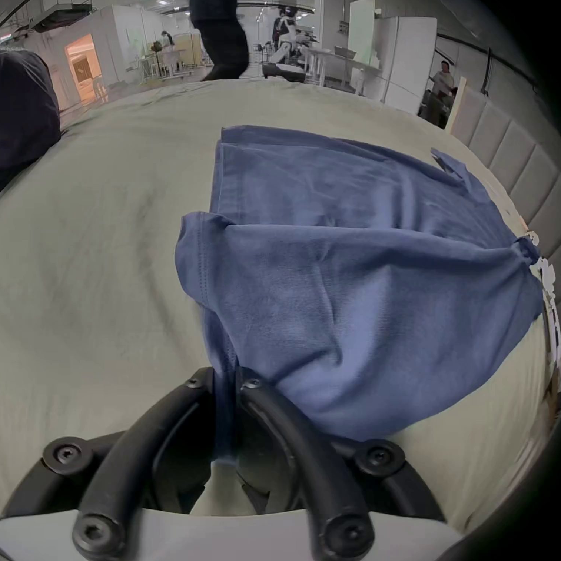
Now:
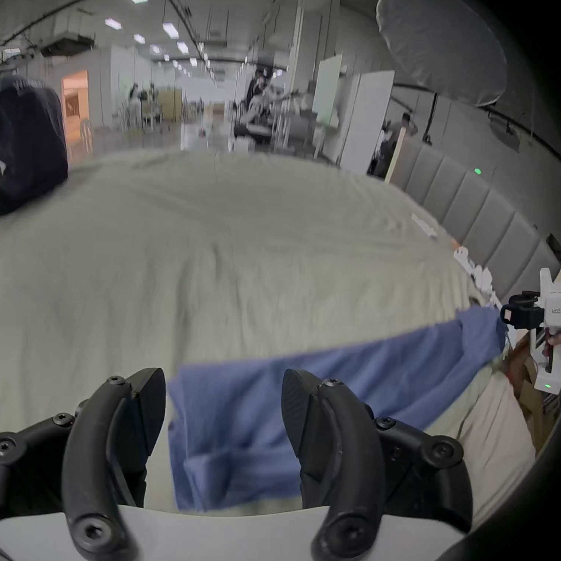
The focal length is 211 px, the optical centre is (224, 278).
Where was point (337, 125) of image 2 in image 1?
[377, 66]
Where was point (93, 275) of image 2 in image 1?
[52, 271]
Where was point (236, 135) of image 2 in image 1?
[266, 75]
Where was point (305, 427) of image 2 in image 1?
on the gripper
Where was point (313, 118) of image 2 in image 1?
[350, 58]
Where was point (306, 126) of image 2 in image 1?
[343, 66]
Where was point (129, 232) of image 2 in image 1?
[112, 189]
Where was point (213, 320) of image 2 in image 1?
hidden
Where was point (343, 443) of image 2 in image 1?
on the gripper
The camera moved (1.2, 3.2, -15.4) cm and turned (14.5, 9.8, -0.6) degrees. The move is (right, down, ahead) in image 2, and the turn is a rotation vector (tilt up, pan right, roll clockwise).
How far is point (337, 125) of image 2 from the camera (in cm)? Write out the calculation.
Match in image 1: (377, 66)
Lens distortion: too large to triangulate
Estimated depth ~ 270.1 cm
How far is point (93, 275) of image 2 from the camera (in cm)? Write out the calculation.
Match in image 1: (52, 271)
Lens distortion: too large to triangulate
Estimated depth ~ 27.3 cm
